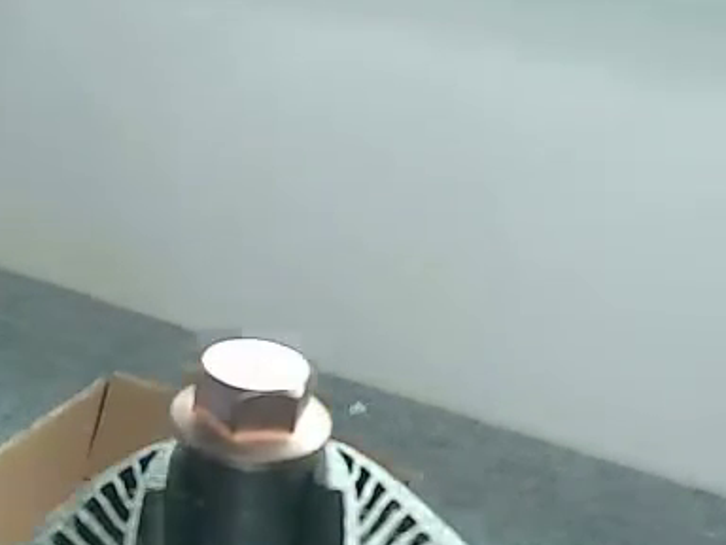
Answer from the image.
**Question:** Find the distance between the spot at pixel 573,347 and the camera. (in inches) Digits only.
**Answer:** 18.7

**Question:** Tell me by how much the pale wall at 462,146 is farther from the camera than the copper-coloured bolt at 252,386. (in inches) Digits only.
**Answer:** 14.1

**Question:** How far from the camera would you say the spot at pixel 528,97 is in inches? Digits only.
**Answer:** 17.5

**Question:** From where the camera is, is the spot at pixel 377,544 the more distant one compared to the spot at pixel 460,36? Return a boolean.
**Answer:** False

